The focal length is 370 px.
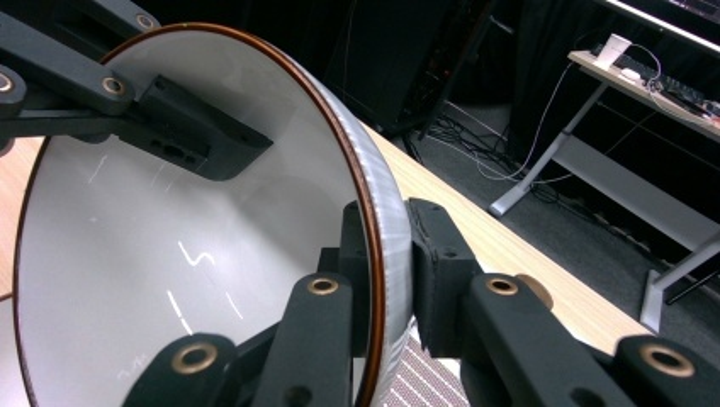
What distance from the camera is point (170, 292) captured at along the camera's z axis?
15.0 centimetres

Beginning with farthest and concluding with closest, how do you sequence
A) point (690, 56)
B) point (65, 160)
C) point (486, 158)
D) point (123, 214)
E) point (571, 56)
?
point (486, 158) → point (690, 56) → point (571, 56) → point (123, 214) → point (65, 160)

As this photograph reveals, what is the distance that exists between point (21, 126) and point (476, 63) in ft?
7.438

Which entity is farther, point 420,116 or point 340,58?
point 420,116

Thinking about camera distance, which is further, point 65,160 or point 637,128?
point 637,128

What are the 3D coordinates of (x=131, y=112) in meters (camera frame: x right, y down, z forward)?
(-0.055, -0.022, 0.089)

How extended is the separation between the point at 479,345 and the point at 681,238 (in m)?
2.125

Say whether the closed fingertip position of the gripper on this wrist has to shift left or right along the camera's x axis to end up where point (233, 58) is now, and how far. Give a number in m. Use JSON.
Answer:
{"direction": "left", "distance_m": 0.040}

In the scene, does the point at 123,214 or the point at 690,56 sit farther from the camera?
the point at 690,56

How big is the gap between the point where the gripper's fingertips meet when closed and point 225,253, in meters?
0.083

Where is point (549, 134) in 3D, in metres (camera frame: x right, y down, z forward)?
(0.961, -0.346, 1.860)

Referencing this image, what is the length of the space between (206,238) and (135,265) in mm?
29

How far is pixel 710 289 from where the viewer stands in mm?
1944

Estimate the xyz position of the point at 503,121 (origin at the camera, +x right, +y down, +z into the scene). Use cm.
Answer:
(85.0, -48.4, 217.2)

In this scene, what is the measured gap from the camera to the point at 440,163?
1907mm

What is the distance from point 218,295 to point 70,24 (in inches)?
4.18

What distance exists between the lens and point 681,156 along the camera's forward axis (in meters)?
1.573

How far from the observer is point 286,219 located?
0.148 m

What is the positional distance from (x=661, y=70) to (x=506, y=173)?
79.5 cm

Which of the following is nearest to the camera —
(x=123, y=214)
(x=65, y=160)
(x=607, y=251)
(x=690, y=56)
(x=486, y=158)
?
(x=65, y=160)

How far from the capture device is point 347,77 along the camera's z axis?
1730 millimetres

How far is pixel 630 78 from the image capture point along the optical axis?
1257mm

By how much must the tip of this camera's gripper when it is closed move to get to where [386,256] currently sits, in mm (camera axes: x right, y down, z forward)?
(-4, 4, -41)

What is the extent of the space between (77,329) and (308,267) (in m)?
0.085

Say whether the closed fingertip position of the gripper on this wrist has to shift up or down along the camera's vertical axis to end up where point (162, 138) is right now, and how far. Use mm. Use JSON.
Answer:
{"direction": "up", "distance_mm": 22}

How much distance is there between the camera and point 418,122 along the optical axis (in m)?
1.890

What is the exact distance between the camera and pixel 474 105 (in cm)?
221.6
